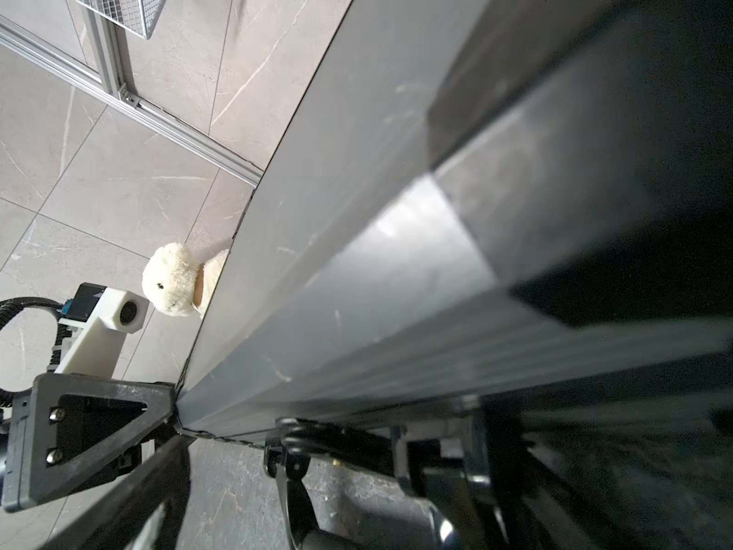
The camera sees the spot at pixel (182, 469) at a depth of 8.6 centimetres.
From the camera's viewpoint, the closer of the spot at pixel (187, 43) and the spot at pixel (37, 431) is the spot at pixel (37, 431).
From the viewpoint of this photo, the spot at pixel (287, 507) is 15.0 centimetres away.
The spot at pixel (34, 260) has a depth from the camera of 54.0 centimetres.
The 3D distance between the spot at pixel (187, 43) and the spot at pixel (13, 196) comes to 42.6 centimetres.
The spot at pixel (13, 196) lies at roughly 53.7 centimetres from the camera.
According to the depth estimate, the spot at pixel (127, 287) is 61.3 centimetres from the camera.
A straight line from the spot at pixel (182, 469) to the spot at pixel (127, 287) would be 69.2 centimetres long.
